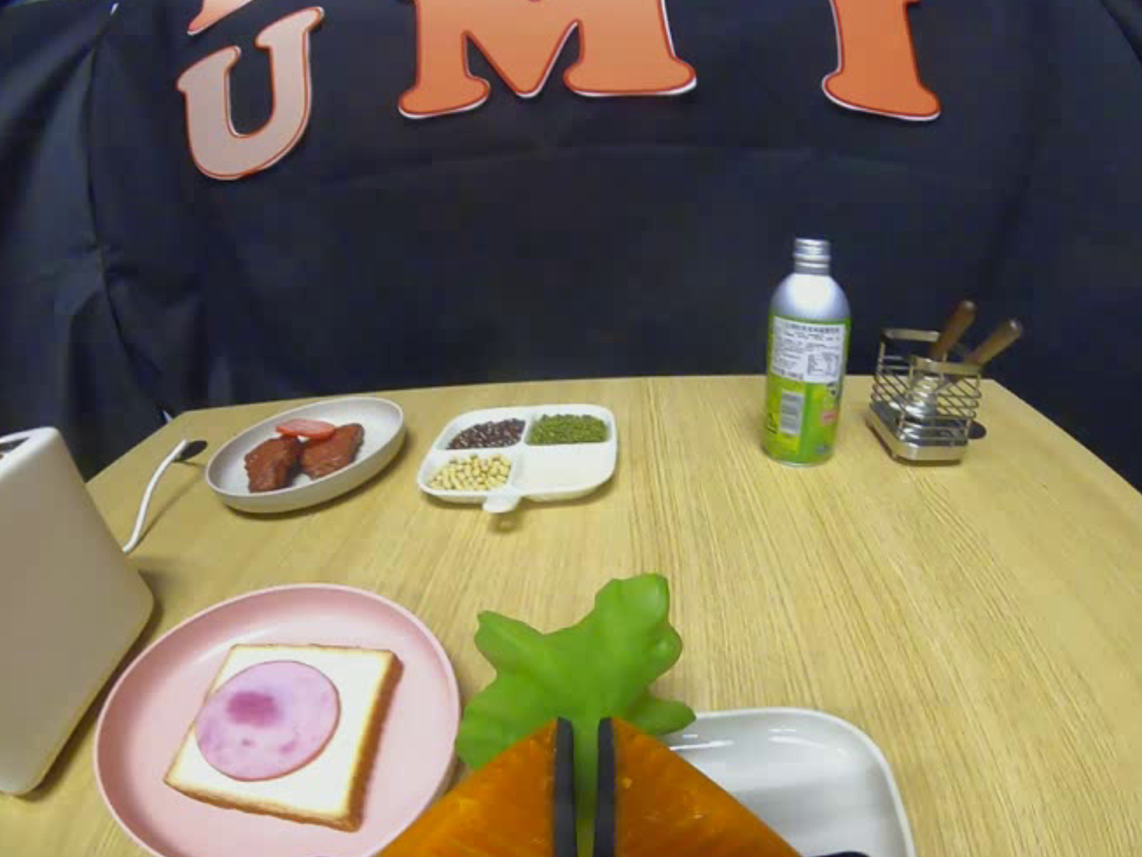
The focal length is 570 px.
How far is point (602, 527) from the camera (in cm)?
41.2
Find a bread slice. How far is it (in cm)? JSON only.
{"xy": [319, 794], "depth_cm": 18.4}
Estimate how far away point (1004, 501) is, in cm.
37.7
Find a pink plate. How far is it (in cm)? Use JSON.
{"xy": [233, 847], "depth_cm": 17.0}
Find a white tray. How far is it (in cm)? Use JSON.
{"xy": [560, 471], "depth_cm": 46.6}
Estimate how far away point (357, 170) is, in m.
0.63
